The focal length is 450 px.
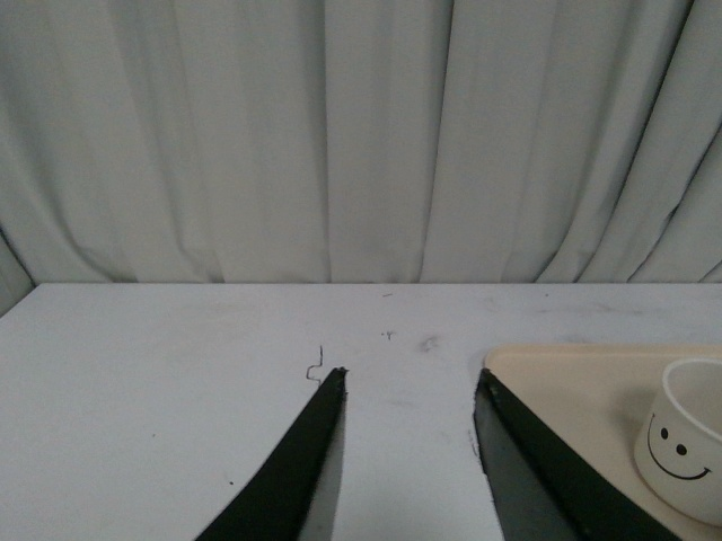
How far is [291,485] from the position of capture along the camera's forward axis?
0.216 ft

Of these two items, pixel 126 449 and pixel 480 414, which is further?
pixel 126 449

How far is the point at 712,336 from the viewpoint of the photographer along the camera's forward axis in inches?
20.47

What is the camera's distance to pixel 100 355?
492mm

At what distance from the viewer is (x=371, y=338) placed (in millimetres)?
515

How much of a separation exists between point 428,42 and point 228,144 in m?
0.228

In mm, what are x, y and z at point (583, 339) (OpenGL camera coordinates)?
(257, -72, -515)

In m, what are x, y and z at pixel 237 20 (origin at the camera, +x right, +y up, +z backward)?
(-0.114, 0.238, -0.415)

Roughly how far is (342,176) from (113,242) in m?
0.313

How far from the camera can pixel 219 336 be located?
52.0 cm

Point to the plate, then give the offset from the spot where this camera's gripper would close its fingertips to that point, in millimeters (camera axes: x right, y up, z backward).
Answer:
(564, 378), offset (200, -82, -357)

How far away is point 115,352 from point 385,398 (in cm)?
30.3

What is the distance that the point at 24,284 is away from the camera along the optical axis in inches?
23.49

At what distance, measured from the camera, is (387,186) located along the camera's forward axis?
0.515 meters

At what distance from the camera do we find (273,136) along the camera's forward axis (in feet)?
1.579

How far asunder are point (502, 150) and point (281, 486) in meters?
0.486

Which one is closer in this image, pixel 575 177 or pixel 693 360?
pixel 693 360

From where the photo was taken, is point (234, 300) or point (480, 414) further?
point (234, 300)
